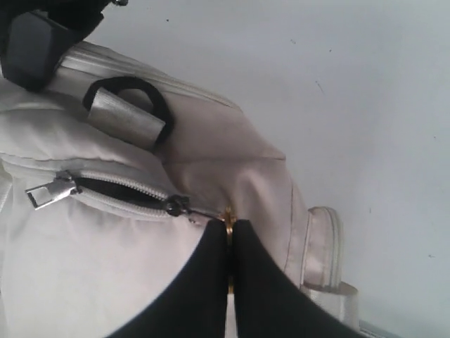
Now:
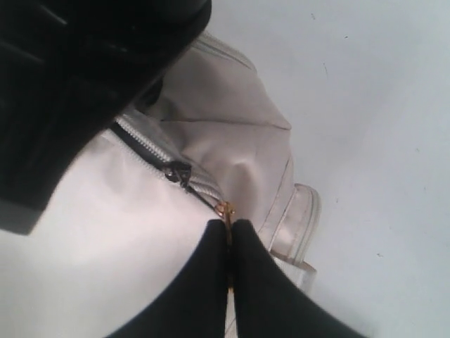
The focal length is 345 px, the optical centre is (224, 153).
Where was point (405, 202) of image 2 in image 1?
[437, 195]
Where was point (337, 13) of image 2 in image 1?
[315, 31]
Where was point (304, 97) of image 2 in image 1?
[306, 117]
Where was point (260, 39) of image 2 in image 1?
[249, 75]
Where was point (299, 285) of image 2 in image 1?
[351, 307]
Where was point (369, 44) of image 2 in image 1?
[355, 51]
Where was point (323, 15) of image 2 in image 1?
[303, 37]
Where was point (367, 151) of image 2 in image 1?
[382, 153]
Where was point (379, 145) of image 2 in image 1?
[393, 144]
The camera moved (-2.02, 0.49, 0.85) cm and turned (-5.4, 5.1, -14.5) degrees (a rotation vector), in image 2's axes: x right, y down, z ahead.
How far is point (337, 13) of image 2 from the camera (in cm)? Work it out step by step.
In image 1: (315, 31)
Lens distortion: small
Without the rotation = (315, 31) rotated by (5.4, -5.1, 14.5) degrees = (318, 20)
Shift in x = 318 - 337 = -19 px
Pixels from centre = 318 - 224 = 94 px
Depth = (focal length × move right - pixels from centre × move ahead) / shift = (345 × (-2.02) - 94 × 0.85) / (-19) = (-696.9 - 79.9) / (-19) = -776.8 / (-19) = 40.9 cm
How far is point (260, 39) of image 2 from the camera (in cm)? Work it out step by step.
In image 1: (249, 75)
Lens distortion: small
Without the rotation = (249, 75) rotated by (5.4, -5.1, 14.5) degrees = (242, 46)
Shift in x = 242 - 260 = -18 px
Pixels from centre = 242 - 224 = 18 px
Depth = (focal length × move right - pixels from centre × move ahead) / shift = (345 × (-2.02) - 18 × 0.85) / (-18) = (-696.9 - 15.3) / (-18) = -712.2 / (-18) = 39.6 cm
